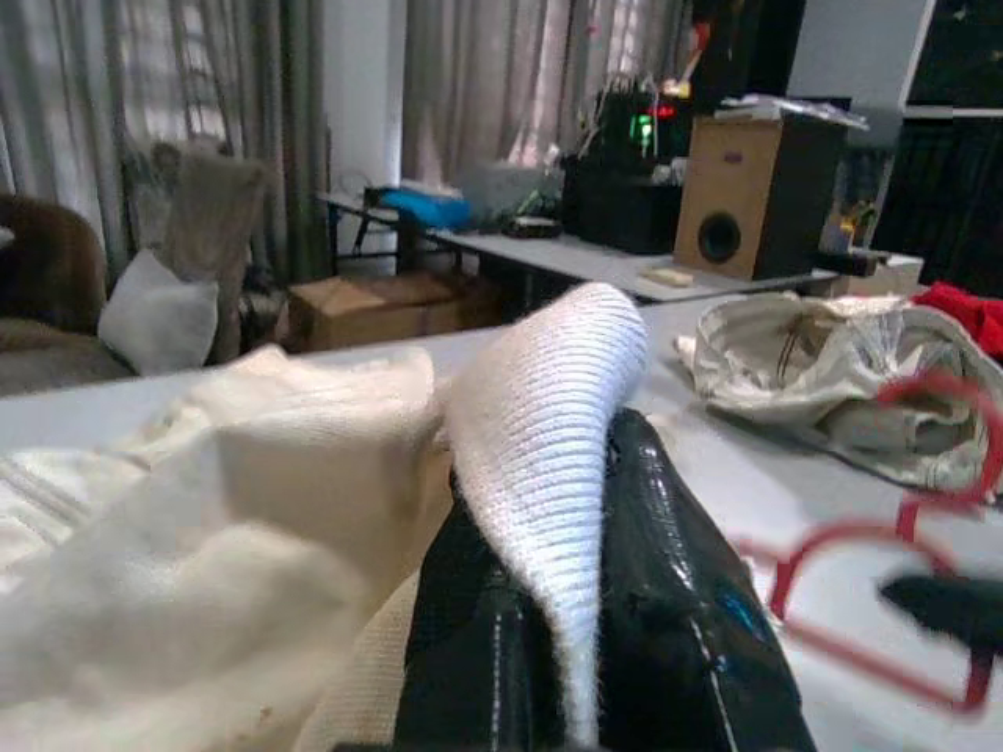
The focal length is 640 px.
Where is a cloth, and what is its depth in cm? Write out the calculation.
Location: (785, 361)
Edges: (813, 442), (870, 301)
Apparent size = √((870 − 813)² + (442 − 301)²) = 152 px
Real size ≈ 16.0 cm
Distance = focal length × real size / apparent size = 640 × 16.0 / 152 = 67.4 cm
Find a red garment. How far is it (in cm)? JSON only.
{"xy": [980, 314], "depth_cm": 59.3}
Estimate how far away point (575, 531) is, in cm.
6.1
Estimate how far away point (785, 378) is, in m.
0.69
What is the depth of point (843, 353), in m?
0.56
